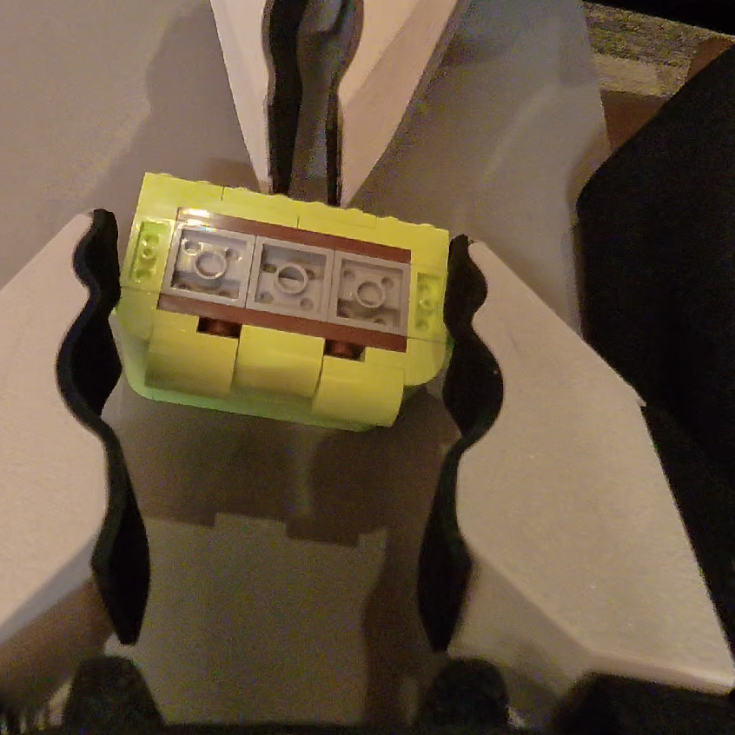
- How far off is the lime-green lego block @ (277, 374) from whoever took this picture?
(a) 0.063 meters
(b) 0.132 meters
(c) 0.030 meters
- (b) 0.132 meters
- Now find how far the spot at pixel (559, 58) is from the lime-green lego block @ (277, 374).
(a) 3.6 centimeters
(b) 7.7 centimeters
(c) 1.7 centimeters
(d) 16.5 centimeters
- (d) 16.5 centimeters
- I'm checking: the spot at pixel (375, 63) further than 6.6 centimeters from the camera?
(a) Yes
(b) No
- (a) Yes
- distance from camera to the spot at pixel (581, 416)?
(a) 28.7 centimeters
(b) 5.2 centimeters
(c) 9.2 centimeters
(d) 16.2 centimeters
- (c) 9.2 centimeters
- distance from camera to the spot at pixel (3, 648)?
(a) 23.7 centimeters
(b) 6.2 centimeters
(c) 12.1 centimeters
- (b) 6.2 centimeters
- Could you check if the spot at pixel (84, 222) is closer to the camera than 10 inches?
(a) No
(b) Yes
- (b) Yes
